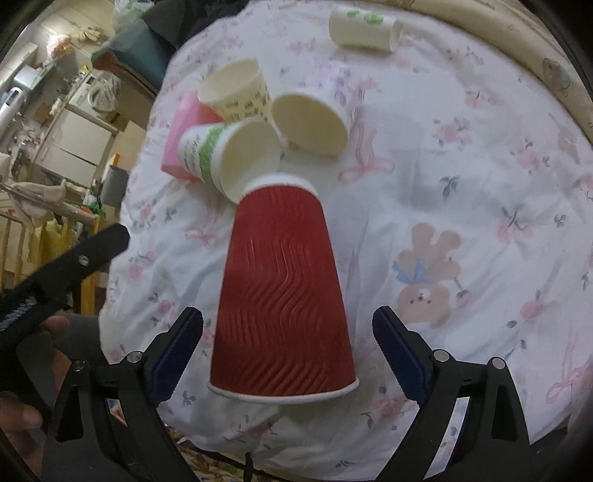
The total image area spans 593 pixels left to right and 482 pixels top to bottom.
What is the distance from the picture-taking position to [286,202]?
13.2cm

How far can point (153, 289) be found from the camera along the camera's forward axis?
0.751ft

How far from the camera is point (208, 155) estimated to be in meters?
0.16

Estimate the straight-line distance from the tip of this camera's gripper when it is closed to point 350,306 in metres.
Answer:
0.05

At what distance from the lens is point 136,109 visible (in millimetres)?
622

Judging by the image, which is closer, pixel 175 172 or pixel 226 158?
pixel 226 158

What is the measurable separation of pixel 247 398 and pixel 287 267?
2.55 inches

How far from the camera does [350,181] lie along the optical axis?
0.578ft

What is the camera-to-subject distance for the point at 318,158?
0.19m

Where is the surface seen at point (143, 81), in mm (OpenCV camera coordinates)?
(-340, -392, 351)

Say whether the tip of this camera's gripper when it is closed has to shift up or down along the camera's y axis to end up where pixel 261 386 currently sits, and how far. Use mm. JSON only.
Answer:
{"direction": "down", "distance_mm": 23}

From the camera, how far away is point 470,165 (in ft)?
0.45

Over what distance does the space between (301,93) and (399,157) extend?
94mm

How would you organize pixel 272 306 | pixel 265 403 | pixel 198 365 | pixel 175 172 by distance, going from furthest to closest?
1. pixel 175 172
2. pixel 198 365
3. pixel 272 306
4. pixel 265 403

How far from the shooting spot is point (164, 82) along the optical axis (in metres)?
0.36

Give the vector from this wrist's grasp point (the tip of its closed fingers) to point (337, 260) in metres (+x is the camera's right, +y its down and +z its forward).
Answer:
(0.036, -0.026, 0.037)

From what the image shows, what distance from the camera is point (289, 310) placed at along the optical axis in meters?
0.10

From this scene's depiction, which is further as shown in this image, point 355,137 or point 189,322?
point 355,137

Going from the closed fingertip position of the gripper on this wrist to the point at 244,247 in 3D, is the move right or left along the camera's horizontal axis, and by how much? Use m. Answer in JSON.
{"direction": "left", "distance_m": 0.024}

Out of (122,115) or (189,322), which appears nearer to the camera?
(189,322)

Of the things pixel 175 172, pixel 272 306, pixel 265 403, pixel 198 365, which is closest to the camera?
pixel 265 403

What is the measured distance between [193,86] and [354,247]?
397 mm

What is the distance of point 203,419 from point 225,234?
180mm

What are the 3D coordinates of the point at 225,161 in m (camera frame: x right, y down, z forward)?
(-0.046, -0.064, 0.159)

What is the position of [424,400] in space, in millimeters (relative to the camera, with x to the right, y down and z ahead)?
(46, 52, 53)

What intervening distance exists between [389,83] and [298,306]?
24.4cm

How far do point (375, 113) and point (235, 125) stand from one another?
0.13m
